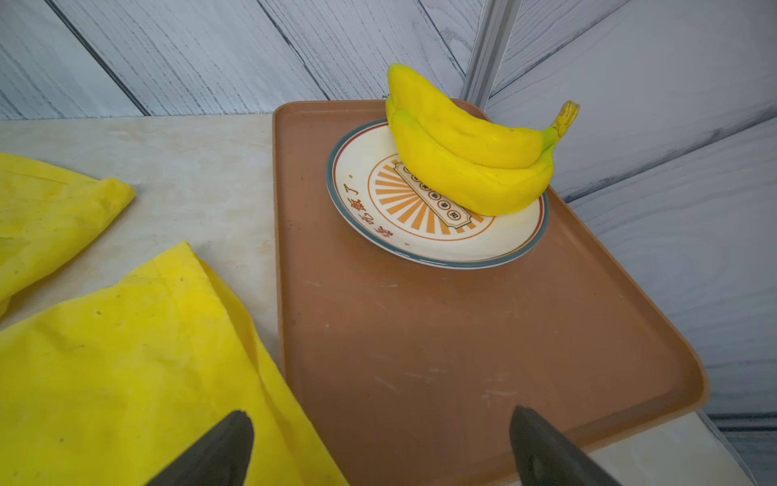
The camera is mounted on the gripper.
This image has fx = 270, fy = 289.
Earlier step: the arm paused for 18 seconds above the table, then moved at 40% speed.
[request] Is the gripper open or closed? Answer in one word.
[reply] Open
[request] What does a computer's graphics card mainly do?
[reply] A graphics card mainly produces the images that are shown on the screen.
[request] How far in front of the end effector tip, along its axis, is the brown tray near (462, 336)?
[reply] Approximately 76 millimetres.
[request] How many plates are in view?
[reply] There is one plate in view.
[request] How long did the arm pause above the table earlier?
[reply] The arm paused for 18 seconds.
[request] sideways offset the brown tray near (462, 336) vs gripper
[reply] Right by 46 millimetres.
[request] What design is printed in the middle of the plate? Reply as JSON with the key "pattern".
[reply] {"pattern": "orange sunburst rays"}
